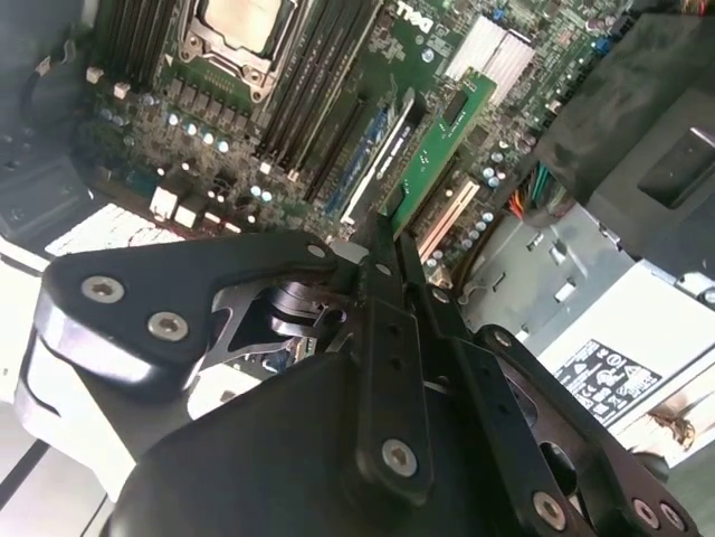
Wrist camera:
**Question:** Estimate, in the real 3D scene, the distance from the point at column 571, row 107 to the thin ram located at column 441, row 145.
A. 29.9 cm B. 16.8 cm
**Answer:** B

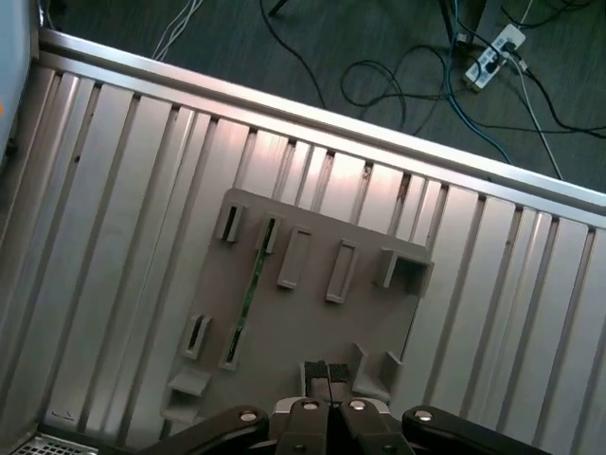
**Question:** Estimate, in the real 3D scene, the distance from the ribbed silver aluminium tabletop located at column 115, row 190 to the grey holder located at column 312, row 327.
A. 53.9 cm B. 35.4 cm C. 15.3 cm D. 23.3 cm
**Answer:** D

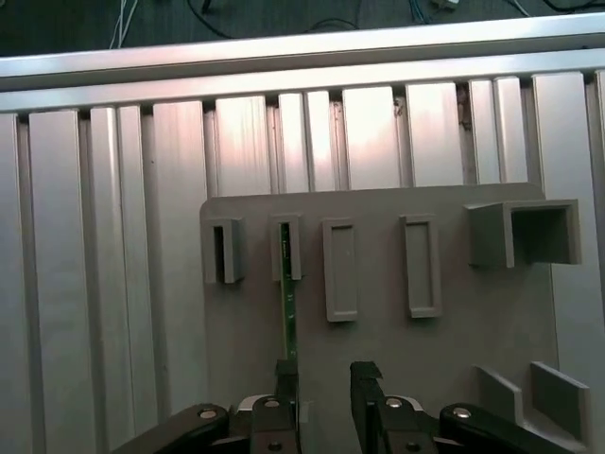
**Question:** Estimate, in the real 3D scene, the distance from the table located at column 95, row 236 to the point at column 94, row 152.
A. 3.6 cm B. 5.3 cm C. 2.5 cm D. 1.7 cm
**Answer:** B

